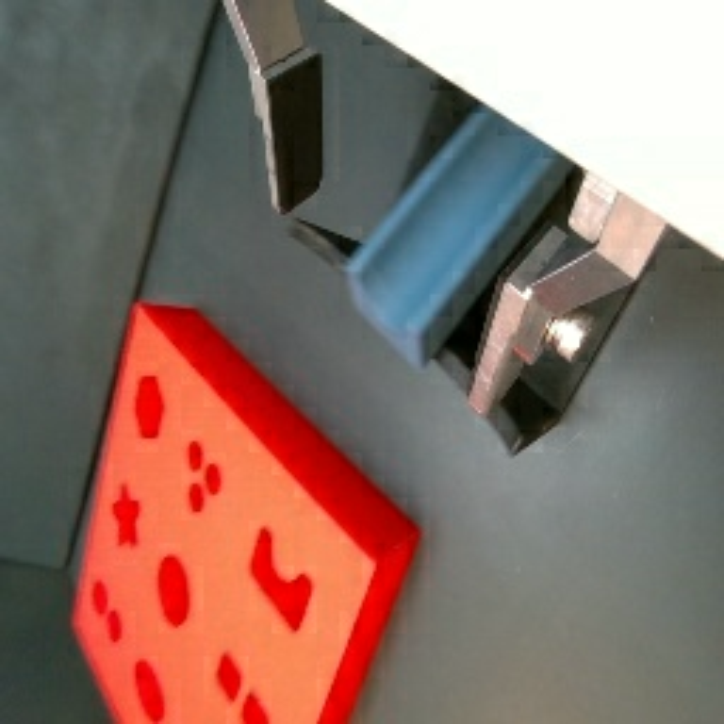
Does the surface at (222, 513) lie beyond 40 cm of the camera? (Y/N) -> N.
Which one is more distant from the lens: the surface at (496, 100) or the surface at (267, 468)? -> The surface at (267, 468).
Between the surface at (267, 468) and the surface at (516, 352), how far is it? A rough figure will do. -> 16 cm.
Give me the range from the camera to the surface at (634, 343). A rough figure will do. -> 19 cm.
What's the depth of the surface at (654, 550) in this frame? A rough figure will do. -> 19 cm.
what is distance of the surface at (213, 91) to the camera
A rough figure will do. -> 34 cm.
Distance of the surface at (516, 352) from the lens? A rough figure will do. -> 11 cm.
What is the direct line distance between the surface at (496, 100) and the surface at (654, 550)? A rough figure will do. -> 18 cm.
